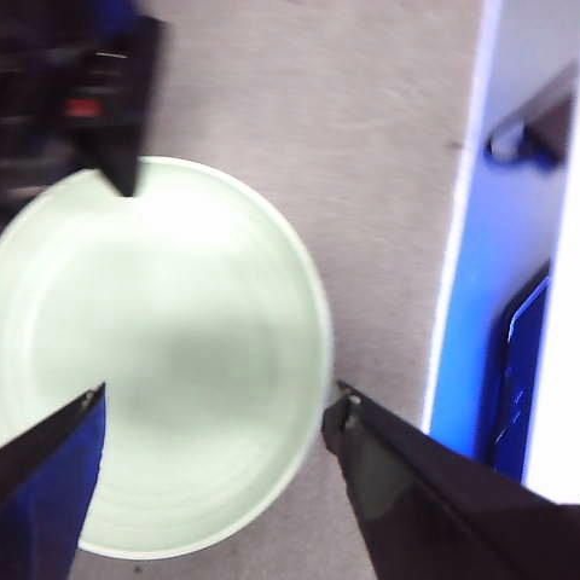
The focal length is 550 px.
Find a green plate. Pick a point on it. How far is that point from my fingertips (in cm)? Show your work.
Where the fingertips would meet: at (224, 422), depth ≈ 12.3 cm
Green plate: at (151, 364), depth ≈ 30.4 cm
Forward = object depth − fingertip depth = 30.4 − 12.3 = 18.1 cm
Right of the fingertips ≈ -3.9 cm
Down from the fingertips ≈ 1.1 cm
Distance = √(forward² + right² + down²) = √(18.1² + (-3.9)² + 1.1²) = 18.5 cm
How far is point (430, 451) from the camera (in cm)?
9.5
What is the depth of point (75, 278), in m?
0.303
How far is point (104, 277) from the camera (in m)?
0.304
